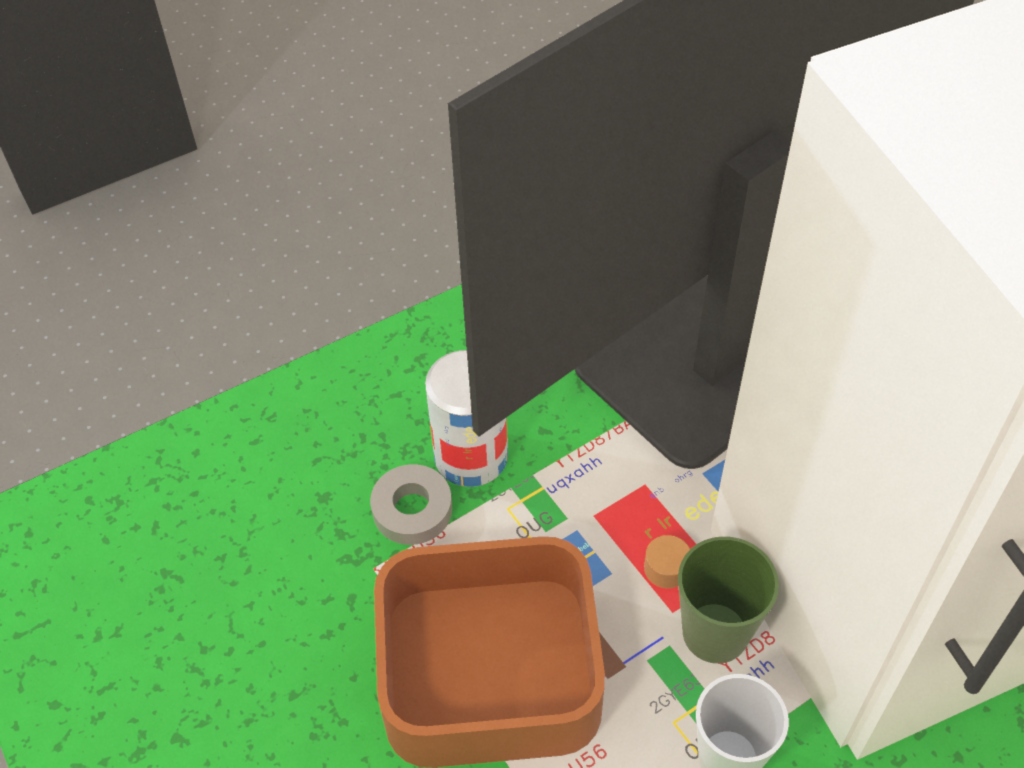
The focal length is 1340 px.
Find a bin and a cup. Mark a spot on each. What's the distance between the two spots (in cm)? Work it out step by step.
Bin: pixel (488, 652), depth: about 109.7 cm
Cup: pixel (739, 722), depth: about 104.0 cm
Gap across the image: about 20.0 cm
Depth gap = 109.7 - 104.0 = 5.7 cm
Total distance = sqrt(gap across the image^2 + depth gap^2) = sqrt(20.0^2 + 5.7^2) = 20.8 cm
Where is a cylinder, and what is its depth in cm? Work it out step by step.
Location: (664, 560)
Edges: (656, 585), (672, 536)
Apparent size = sqrt((672 - 656)^2 + (585 - 536)^2) = 52 px
Physical size: about 4.4 cm
Distance from the camera = focal length * physical size / apparent size = 1340 * 4.4 / 52 = 113.4 cm
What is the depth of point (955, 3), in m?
1.128
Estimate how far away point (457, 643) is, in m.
1.102
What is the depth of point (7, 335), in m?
2.080
